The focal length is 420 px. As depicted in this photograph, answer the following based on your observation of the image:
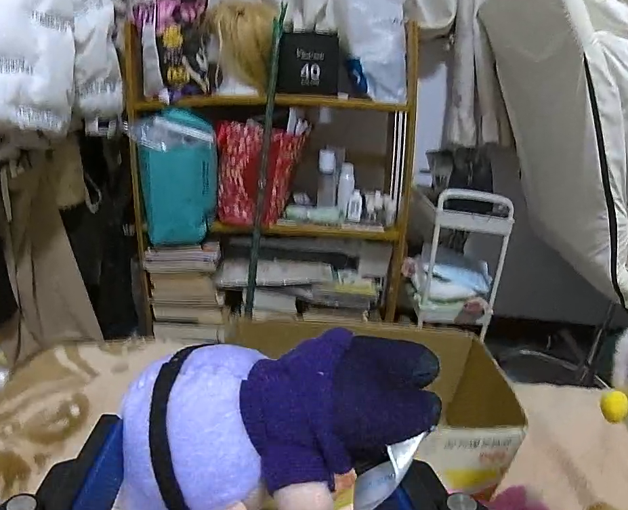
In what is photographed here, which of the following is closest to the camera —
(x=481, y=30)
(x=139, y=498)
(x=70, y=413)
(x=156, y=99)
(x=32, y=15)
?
(x=139, y=498)

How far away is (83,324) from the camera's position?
0.981 meters

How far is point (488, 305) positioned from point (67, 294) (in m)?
1.055

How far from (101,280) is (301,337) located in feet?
3.073

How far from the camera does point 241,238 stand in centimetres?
109.3

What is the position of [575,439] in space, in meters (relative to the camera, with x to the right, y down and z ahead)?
(0.328, 0.202, 0.396)

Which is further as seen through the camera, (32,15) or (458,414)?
(32,15)

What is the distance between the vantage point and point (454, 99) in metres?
1.127

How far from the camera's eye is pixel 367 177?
1240 mm

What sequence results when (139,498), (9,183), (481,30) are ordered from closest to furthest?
1. (139,498)
2. (9,183)
3. (481,30)

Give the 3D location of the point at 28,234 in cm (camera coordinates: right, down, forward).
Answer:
(-69.8, -7.3, 86.4)

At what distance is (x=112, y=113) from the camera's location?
33.12 inches

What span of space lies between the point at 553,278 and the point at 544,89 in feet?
2.714

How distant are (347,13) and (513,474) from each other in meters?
0.985

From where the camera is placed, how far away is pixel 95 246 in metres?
1.070

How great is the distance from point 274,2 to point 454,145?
0.650m

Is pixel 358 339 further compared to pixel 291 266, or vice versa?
pixel 291 266

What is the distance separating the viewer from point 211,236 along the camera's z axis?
3.501 ft

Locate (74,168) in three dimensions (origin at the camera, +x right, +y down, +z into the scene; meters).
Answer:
(-0.596, -0.239, 0.926)

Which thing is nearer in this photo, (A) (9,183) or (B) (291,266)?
(A) (9,183)

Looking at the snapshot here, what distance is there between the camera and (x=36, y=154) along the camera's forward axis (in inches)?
32.34

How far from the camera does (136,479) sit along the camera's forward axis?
8.5cm

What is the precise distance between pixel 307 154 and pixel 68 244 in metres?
0.680
